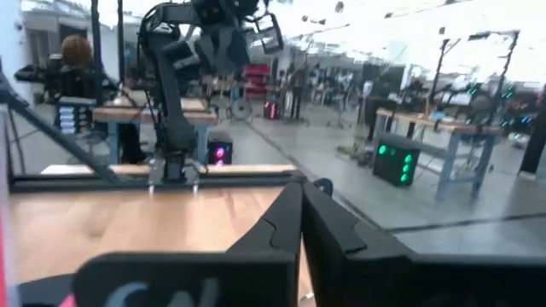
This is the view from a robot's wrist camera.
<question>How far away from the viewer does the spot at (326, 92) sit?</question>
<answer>524.3 centimetres.</answer>
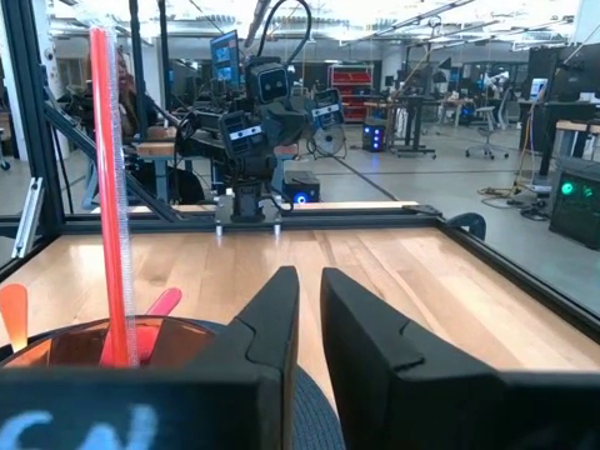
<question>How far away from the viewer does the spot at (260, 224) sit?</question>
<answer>76.5 centimetres.</answer>
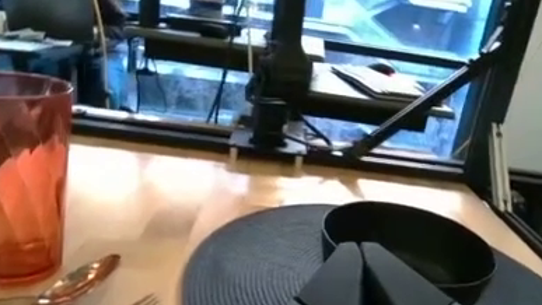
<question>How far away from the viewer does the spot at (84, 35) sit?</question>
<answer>222.4 centimetres.</answer>
